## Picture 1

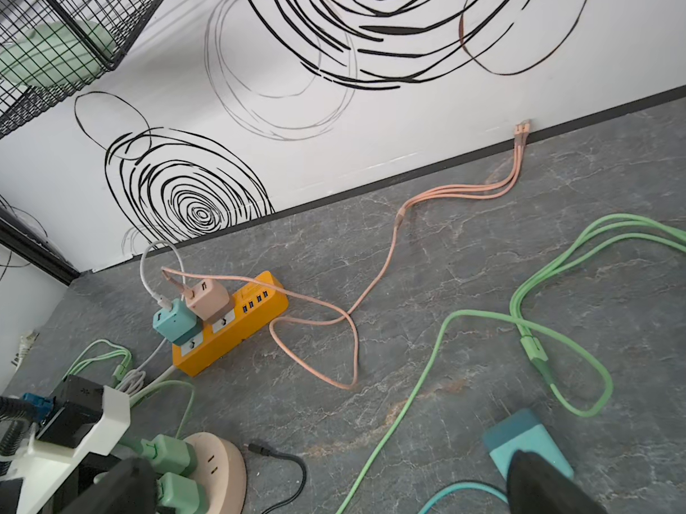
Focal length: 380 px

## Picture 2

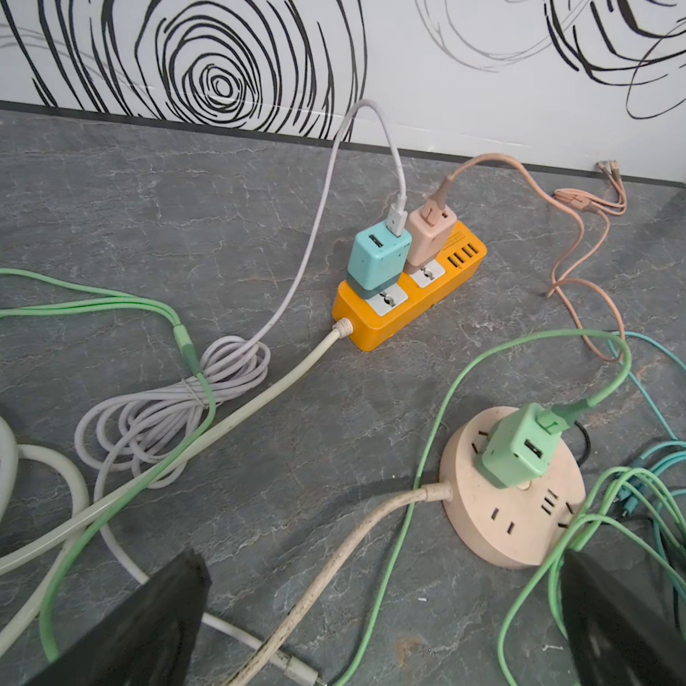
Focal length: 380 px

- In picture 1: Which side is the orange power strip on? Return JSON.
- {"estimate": "left"}
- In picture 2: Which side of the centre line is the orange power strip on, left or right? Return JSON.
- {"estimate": "right"}
